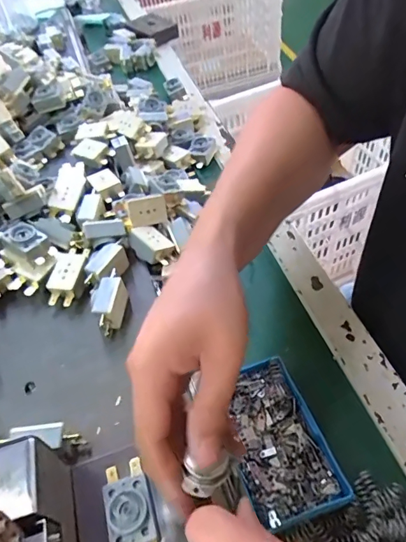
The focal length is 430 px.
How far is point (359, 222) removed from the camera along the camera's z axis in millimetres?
831

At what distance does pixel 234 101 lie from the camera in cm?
91.4

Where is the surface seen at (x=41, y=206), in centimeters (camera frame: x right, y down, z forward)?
(-15.8, -6.3, 42.6)

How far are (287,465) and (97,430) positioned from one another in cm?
14.2

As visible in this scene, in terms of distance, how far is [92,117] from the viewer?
0.546 metres

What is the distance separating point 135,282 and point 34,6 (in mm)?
732

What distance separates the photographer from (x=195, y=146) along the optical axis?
554 millimetres

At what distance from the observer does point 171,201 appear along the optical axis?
45.3 cm

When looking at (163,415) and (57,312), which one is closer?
(163,415)

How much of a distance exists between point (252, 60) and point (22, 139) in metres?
1.195

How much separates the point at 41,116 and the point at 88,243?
0.257 meters

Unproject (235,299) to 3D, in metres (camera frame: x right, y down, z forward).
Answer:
(0.018, 0.016, 0.244)

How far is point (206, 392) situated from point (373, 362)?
20.1 cm

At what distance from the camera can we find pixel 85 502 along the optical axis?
0.883 feet

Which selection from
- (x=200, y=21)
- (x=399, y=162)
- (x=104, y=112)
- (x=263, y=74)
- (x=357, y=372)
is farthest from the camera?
(x=263, y=74)

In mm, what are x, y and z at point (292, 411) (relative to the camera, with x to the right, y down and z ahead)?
(70, 110, 333)

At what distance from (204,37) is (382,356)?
4.456 feet

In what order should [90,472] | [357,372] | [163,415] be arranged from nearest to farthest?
[163,415]
[90,472]
[357,372]

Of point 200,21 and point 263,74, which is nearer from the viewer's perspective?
point 200,21

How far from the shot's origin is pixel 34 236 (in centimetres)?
39.5

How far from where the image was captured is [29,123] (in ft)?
1.828

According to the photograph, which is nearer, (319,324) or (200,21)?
(319,324)

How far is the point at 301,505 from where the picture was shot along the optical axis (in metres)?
0.292
